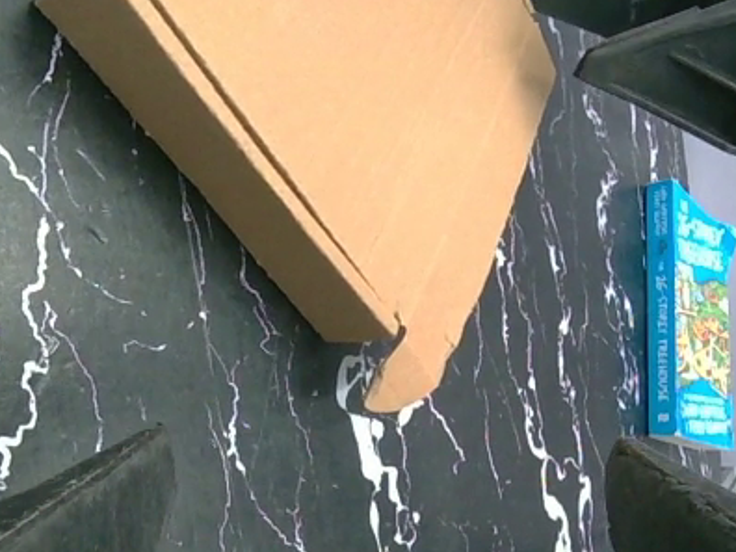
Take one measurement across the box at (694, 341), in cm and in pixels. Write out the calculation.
Physical size: about 20.1 cm
Endpoints: (693, 197), (695, 444)
Size in the image = sqrt((695 - 693)^2 + (444 - 197)^2) = 247 px
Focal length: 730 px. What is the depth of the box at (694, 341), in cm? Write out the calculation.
Depth = focal length * physical size / size in the image = 730 * 20.1 / 247 = 59.4 cm
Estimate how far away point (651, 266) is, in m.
0.552
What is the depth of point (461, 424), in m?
0.325
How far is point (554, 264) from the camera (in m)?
0.420
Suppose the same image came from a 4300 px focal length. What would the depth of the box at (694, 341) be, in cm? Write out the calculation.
Depth = focal length * physical size / size in the image = 4300 * 20.1 / 247 = 349.9 cm
